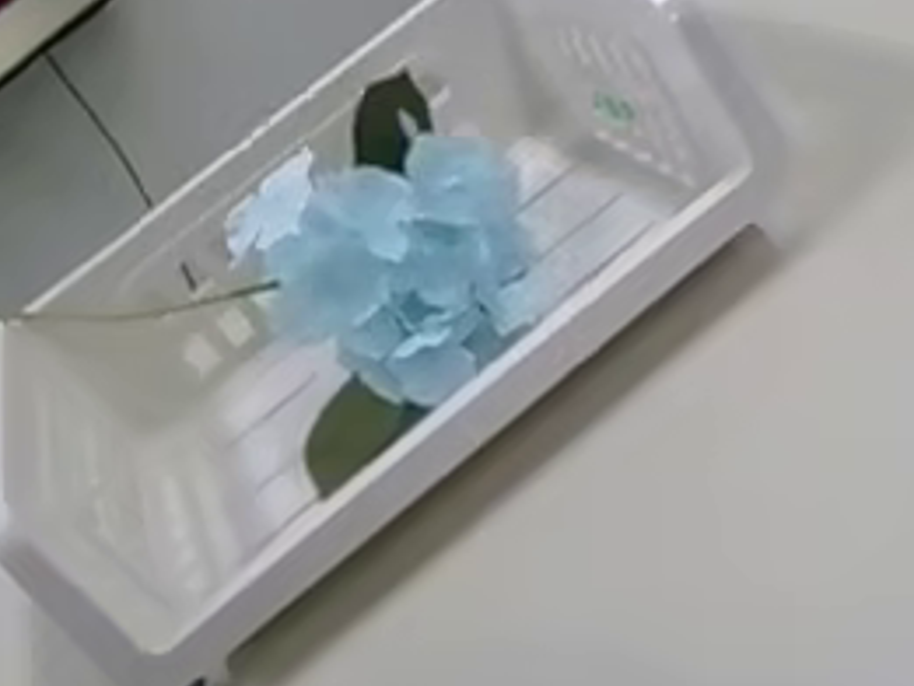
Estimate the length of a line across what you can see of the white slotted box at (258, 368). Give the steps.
Physical span ≈ 36.1 cm
Opposite edges: (10, 573), (691, 11)
Span in the image = √((691 − 10)² + (573 − 11)²) = 883 px
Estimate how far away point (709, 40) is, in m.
0.597
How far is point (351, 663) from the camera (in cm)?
54.3
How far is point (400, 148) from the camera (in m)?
0.689
